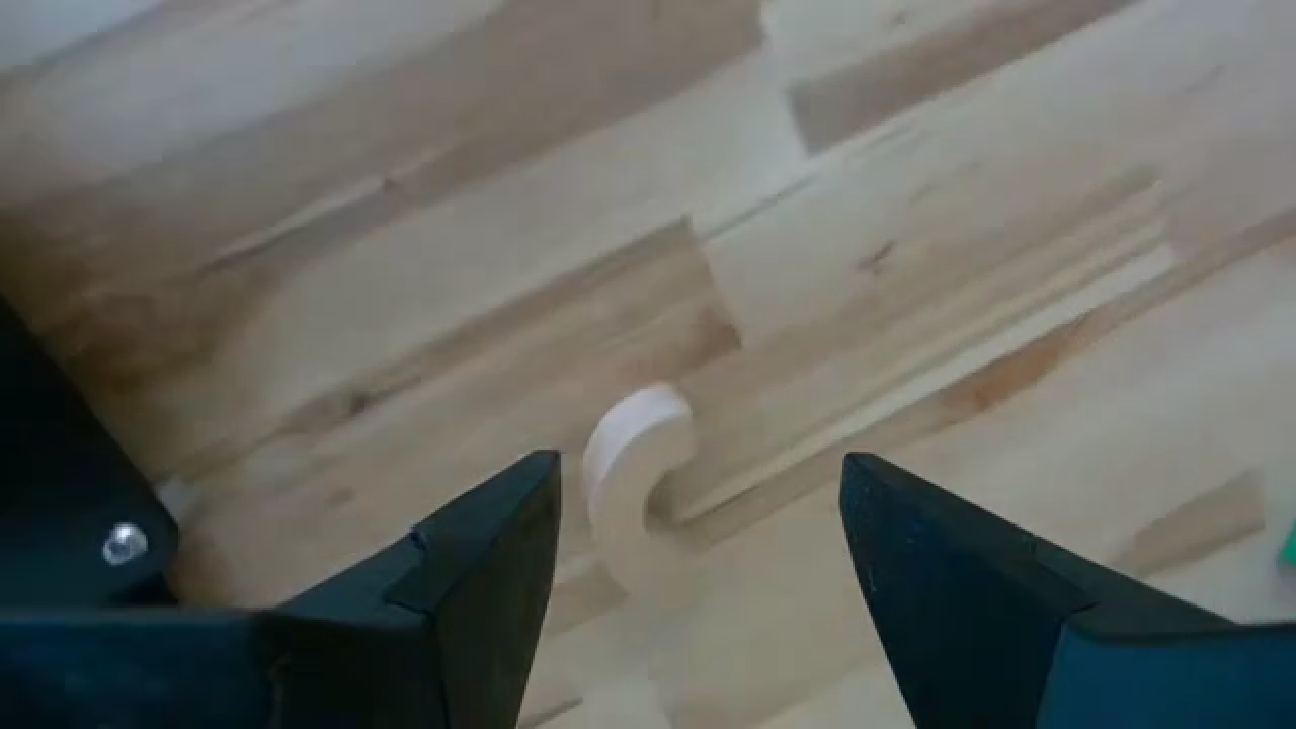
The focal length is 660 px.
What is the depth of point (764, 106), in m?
0.189
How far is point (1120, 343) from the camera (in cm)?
23.1
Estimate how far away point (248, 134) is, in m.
0.166
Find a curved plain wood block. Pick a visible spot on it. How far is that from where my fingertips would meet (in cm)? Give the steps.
Where the fingertips would meet: pixel (713, 485), depth ≈ 11.0 cm
Curved plain wood block: pixel (640, 446), depth ≈ 17.7 cm
Ahead = object depth − fingertip depth = 17.7 − 11.0 = 6.7 cm
Right of the fingertips ≈ -1.3 cm
Down from the fingertips ≈ 0.1 cm
Distance = √(ahead² + right² + down²) = √(6.7² + (-1.3)² + 0.1²) = 6.8 cm
